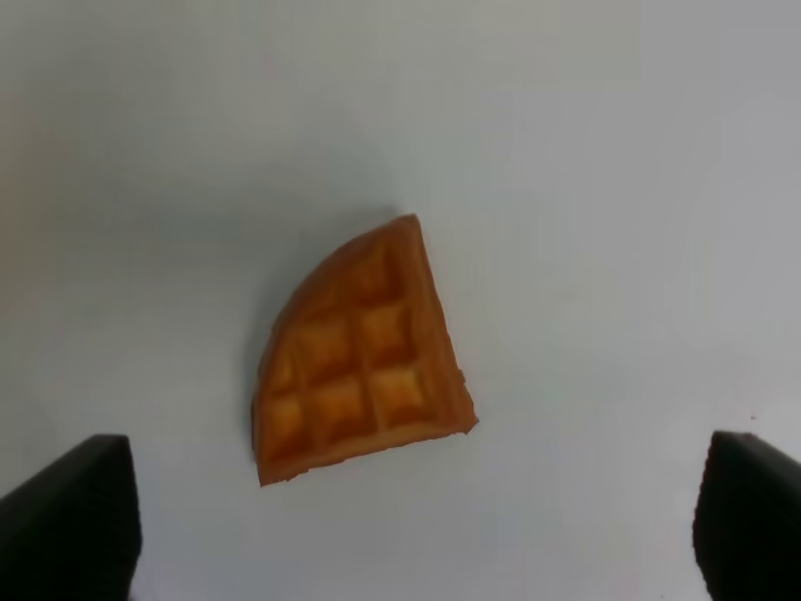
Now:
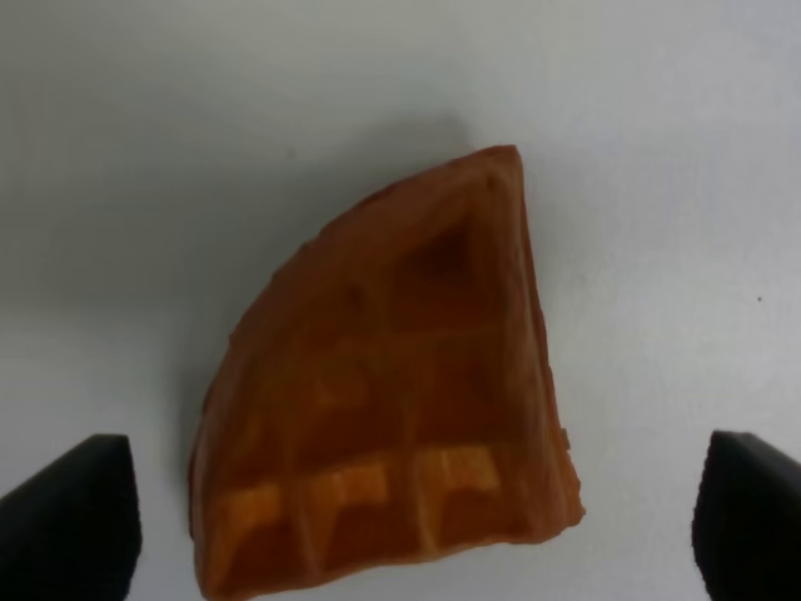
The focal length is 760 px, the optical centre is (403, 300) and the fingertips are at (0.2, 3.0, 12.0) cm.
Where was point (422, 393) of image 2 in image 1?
[372, 341]
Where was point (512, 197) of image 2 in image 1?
[412, 237]
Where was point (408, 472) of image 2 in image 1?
[367, 385]
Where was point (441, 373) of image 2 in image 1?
[381, 330]
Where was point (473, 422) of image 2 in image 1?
[401, 357]
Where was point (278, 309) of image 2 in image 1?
[294, 301]
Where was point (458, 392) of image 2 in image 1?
[391, 340]
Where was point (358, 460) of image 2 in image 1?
[340, 380]
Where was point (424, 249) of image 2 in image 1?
[366, 265]
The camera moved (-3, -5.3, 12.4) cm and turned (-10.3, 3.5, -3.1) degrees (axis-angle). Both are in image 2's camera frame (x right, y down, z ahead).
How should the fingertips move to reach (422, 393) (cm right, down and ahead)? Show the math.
Same point in image 1: (372, 341)
Lens distortion: small
Corrected for the turn = (372, 341) rotated by (10.3, -3.5, 3.1) degrees = (326, 201)
Shift in y = 201 − 393 = -192 px
Pixels from centre = 201 − 300 = -99 px
Depth = (focal length × move down − pixels from centre × move ahead) / shift = (760 × (-5.3) − (-99) × 12.4) / (-192) = (-4028 − (-1227.6)) / (-192) = -2800.4 / (-192) = 14.6 cm
Right of the camera = (x − centre x) × depth / focal length = (422 − 403) × 14.6 / 760 = 0.4 cm
Down from the camera = (y − centre y) × depth / focal length = (393 − 300) × 14.6 / 760 = 1.8 cm
Offset = (right, down, depth) − fingertips = (0.4, 1.8, 14.6) − (0.2, 3.0, 12.0) = (0.2, -1.2, 2.6) cm
Would the fingertips close on that exact spot? no
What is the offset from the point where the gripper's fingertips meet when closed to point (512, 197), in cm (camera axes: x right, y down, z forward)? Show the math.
Same point in image 1: (412, 237)
Lens distortion: small
Corrected for the turn = (412, 237) rotated by (10.3, -3.5, 3.1) degrees = (372, 95)
Shift in x = 372 − 512 = -140 px
Pixels from centre = 372 − 403 = -31 px
Depth = (focal length × move right − pixels from centre × move ahead) / shift = (760 × (-3) − (-31) × 12.4) / (-140) = (-2280 − (-384.4)) / (-140) = -1895.6 / (-140) = 13.5 cm
Right of the camera = (x − centre x) × depth / focal length = (512 − 403) × 13.5 / 760 = 1.9 cm
Down from the camera = (y − centre y) × depth / focal length = (197 − 300) × 13.5 / 760 = -1.8 cm
Offset = (right, down, depth) − fingertips = (1.9, -1.8, 13.5) − (0.2, 3.0, 12.0) = (1.7, -4.8, 1.5) cm
Would the fingertips close on that exact spot? no
